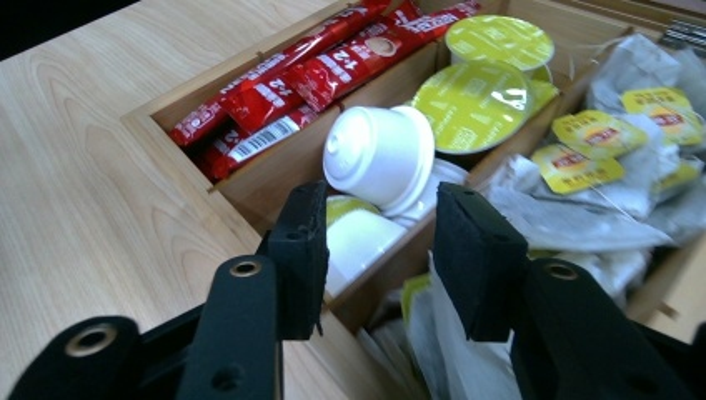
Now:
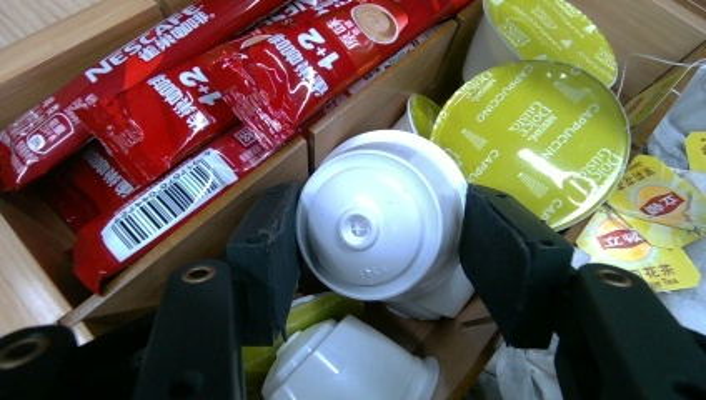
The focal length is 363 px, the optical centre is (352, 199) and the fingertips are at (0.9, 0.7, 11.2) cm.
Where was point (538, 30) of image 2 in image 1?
[485, 42]
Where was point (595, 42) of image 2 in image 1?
[539, 41]
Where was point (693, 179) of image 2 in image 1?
[627, 119]
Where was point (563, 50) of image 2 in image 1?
[503, 50]
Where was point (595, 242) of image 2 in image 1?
[550, 165]
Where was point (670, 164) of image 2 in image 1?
[610, 113]
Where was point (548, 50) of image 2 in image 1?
[489, 52]
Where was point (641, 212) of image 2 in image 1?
[586, 143]
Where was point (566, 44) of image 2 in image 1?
[509, 46]
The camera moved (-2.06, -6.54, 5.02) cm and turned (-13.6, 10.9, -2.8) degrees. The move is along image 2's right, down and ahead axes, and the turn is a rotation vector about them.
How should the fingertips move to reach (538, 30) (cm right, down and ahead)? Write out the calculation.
Match in image 1: (485, 42)
Lens distortion: small
Without the rotation = (485, 42) rotated by (13.6, -10.9, 2.8) degrees = (434, -55)
Disparity in x = 434 - 538 = -104 px
Pixels from centre = 434 - 352 = 82 px
Depth = (focal length × move right - pixels from centre × move ahead) / disparity = (363 × (-2.06) - 82 × 5.02) / (-104) = (-747.78 - 411.64) / (-104) = -1159.42 / (-104) = 11.1 cm
Right of the camera = (x - centre x) × depth / focal length = (538 - 352) × 11.1 / 363 = 5.7 cm
Down from the camera = (y - centre y) × depth / focal length = (30 - 199) × 11.1 / 363 = -5.2 cm
From the fingertips = (right, down, depth) - fingertips = (5.7, -5.2, 11.1) - (0.9, 0.7, 11.2) = (4.8, -5.9, -0.1) cm
Is that point where the fingertips would close? no
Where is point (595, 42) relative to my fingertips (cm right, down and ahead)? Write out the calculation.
Match in image 1: (539, 41)
Lens distortion: small
Without the rotation = (539, 41) rotated by (13.6, -10.9, 2.8) degrees = (487, -47)
Disparity in x = 487 - 595 = -108 px
Pixels from centre = 487 - 352 = 135 px
Depth = (focal length × move right - pixels from centre × move ahead) / disparity = (363 × (-2.06) - 135 × 5.02) / (-108) = (-747.78 - 677.7) / (-108) = -1425.48 / (-108) = 13.2 cm
Right of the camera = (x - centre x) × depth / focal length = (595 - 352) × 13.2 / 363 = 8.8 cm
Down from the camera = (y - centre y) × depth / focal length = (42 - 199) × 13.2 / 363 = -5.7 cm
From the fingertips = (right, down, depth) - fingertips = (8.8, -5.7, 13.2) - (0.9, 0.7, 11.2) = (7.9, -6.4, 2.0) cm
Is that point where the fingertips would close? no
